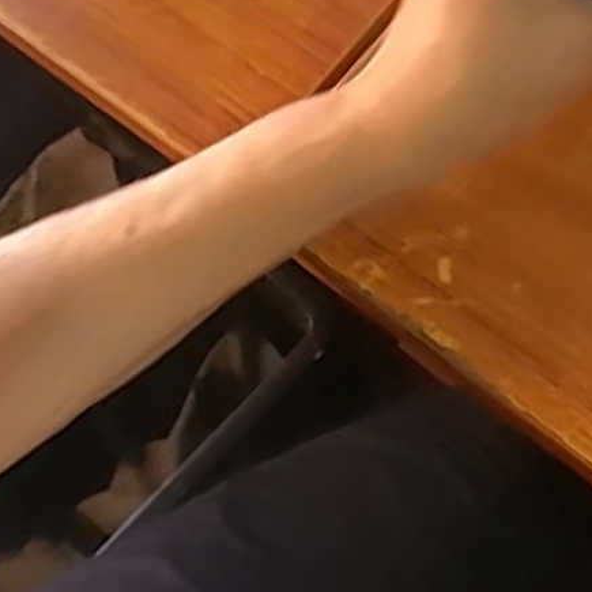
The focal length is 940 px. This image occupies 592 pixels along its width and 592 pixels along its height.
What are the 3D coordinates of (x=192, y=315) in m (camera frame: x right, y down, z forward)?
(-0.035, 0.006, 0.330)

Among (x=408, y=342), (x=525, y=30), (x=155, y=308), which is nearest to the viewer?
(x=525, y=30)

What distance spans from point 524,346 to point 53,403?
0.541ft

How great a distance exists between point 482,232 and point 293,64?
0.107 meters

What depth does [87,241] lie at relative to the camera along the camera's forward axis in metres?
0.314

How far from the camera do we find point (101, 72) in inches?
16.00

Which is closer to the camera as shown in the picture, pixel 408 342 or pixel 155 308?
pixel 155 308

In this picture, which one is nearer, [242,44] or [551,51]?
[551,51]

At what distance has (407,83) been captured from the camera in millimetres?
296

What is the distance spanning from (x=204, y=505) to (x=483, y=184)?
8.20 inches

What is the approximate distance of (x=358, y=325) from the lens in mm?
653

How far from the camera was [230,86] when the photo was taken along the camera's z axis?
39.0 centimetres

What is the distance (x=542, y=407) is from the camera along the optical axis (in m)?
0.336

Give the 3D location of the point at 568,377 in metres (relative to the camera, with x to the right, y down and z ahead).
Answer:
(0.098, 0.029, 0.337)

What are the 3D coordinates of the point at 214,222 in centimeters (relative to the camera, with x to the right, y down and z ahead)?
(-2.6, -2.4, 31.1)

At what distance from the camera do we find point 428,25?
296 mm

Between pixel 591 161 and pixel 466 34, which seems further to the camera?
pixel 591 161

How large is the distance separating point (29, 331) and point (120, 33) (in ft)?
0.512

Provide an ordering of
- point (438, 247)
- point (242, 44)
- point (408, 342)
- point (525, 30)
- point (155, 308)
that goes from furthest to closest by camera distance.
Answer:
point (408, 342) > point (242, 44) > point (438, 247) > point (155, 308) > point (525, 30)

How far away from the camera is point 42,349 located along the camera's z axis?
1.042ft

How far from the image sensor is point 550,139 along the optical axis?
14.28 inches

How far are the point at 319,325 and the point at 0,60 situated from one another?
1.194 feet

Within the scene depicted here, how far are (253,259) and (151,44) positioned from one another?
135 millimetres
